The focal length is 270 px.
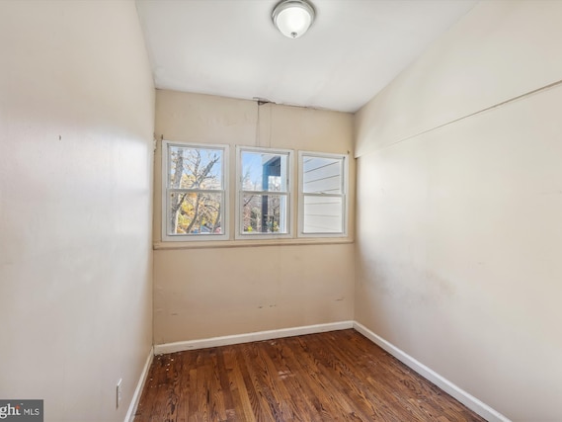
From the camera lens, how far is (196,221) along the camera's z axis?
9.67 ft

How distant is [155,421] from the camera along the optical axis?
6.06 ft

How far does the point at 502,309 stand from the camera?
1.69 metres

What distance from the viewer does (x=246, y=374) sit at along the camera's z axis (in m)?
2.37

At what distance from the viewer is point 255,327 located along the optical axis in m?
3.01

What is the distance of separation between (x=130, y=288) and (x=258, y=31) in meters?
2.02

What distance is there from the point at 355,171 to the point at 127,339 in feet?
9.17

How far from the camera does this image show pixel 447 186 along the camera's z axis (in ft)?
6.82

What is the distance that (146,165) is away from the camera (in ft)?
7.68

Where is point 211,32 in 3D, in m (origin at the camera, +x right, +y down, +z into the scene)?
(-0.51, -1.34, 2.07)

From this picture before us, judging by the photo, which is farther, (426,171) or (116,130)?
(426,171)

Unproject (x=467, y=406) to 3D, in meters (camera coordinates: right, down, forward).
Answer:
(1.33, 1.39, 1.89)

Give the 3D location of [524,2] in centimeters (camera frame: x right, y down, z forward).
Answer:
(143, -122, 155)

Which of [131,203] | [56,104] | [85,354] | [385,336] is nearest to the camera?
[56,104]

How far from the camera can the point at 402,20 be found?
1928mm

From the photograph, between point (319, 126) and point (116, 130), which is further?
point (319, 126)

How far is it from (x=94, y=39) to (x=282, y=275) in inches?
100

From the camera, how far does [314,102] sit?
3111 millimetres

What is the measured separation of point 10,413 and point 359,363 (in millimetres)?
2481

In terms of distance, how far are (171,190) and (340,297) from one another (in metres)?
2.28

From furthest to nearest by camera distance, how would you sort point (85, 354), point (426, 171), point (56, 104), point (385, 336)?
point (385, 336), point (426, 171), point (85, 354), point (56, 104)

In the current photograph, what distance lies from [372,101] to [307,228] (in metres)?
1.61

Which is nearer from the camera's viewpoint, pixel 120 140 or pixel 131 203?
pixel 120 140
